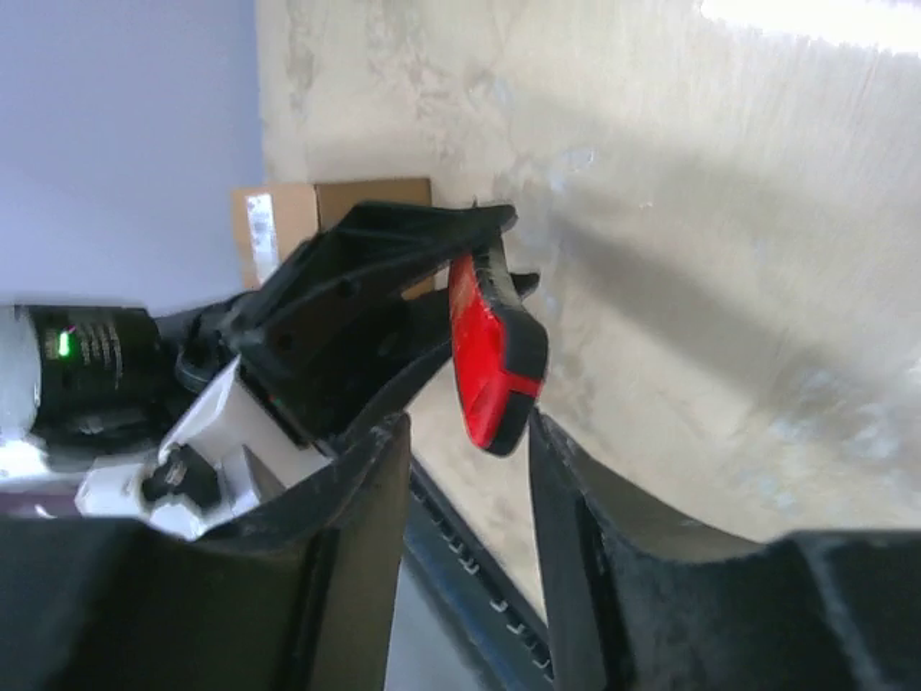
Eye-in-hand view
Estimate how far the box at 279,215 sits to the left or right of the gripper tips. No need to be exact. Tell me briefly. About 15 cm left.
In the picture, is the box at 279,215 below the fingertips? No.
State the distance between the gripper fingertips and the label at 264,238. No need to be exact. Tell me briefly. Around 41 cm to the label at 264,238.
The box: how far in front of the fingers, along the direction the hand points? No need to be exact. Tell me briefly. Roughly 29 cm ahead of the tips.
